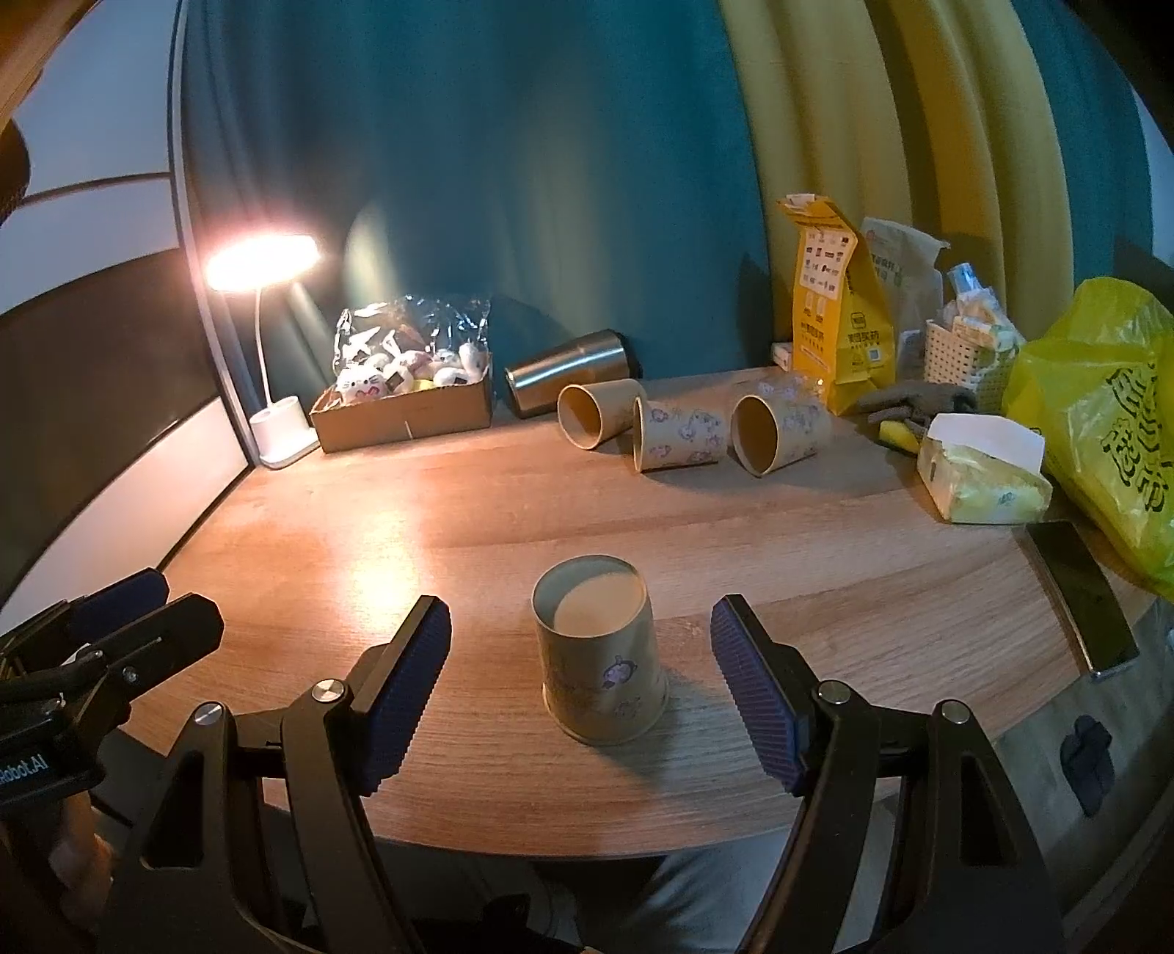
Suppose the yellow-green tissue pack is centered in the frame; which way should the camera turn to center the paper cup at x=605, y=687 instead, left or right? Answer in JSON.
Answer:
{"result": "left"}
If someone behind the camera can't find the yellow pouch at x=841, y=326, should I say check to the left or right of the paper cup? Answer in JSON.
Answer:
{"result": "right"}
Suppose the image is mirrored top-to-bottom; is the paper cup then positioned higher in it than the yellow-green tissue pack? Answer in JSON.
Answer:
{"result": "yes"}
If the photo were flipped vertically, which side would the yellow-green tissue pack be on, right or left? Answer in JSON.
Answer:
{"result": "right"}
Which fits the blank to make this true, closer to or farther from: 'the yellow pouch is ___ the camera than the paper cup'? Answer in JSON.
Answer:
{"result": "farther from"}
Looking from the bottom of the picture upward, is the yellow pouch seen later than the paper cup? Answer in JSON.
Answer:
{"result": "yes"}
